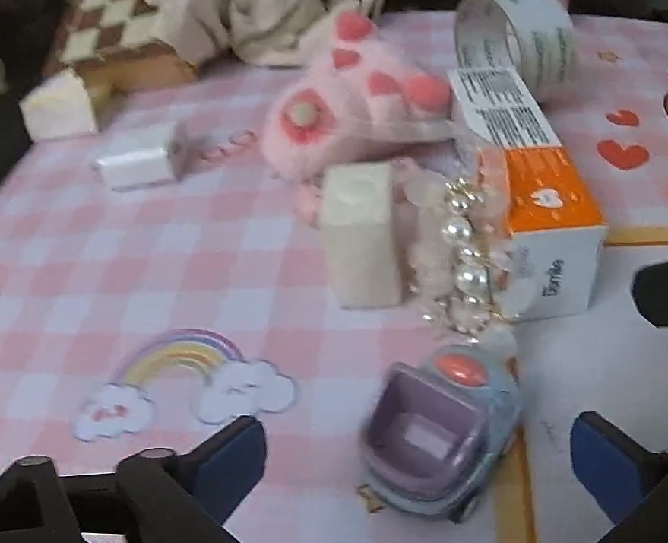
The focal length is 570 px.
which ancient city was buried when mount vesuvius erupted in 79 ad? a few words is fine pompeii (herculaneum was buried too)
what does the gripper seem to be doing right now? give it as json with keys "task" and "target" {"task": "reaching toward an object, probably to pick it up", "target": "small purple and blue-grey toy"}
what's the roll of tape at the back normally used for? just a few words sticking or sealing things
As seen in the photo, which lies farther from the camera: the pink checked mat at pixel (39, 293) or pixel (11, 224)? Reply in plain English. Pixel (11, 224).
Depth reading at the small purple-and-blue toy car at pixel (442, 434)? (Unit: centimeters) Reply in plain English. About 17.0 cm from the camera.
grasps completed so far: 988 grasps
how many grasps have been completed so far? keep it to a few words 988 grasps
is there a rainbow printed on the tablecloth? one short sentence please yes, there's a rainbow with clouds printed on it.
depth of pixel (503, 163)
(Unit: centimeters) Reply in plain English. That's 23.0 cm.
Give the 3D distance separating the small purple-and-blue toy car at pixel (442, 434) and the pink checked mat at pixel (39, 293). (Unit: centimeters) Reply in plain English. Around 24.9 cm.
